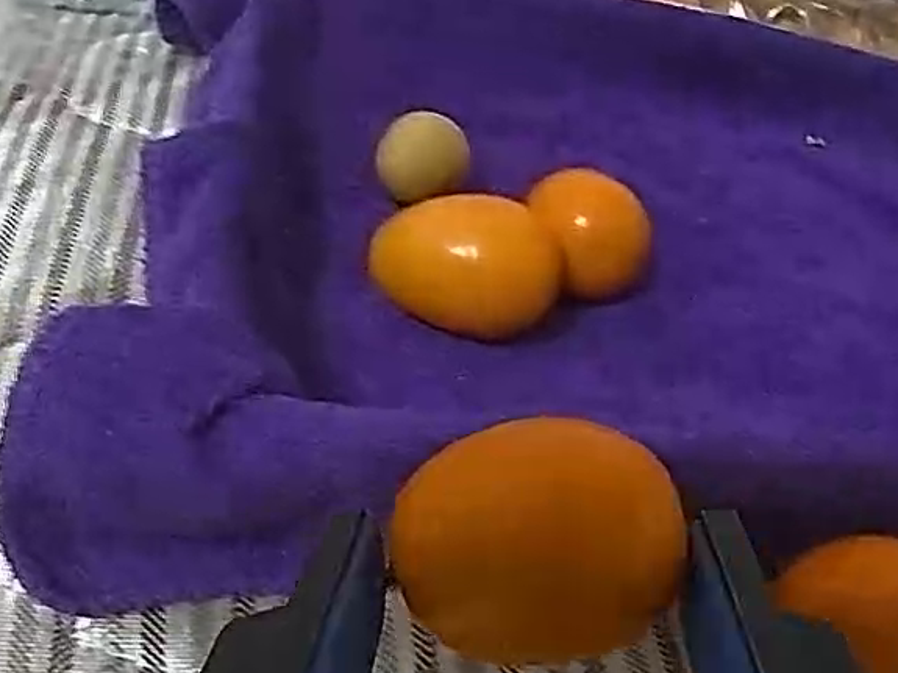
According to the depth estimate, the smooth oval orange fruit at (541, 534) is 4.1in from the camera.
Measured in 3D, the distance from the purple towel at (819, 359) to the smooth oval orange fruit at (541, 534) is 6.2in.
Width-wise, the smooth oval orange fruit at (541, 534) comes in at 1.4in.
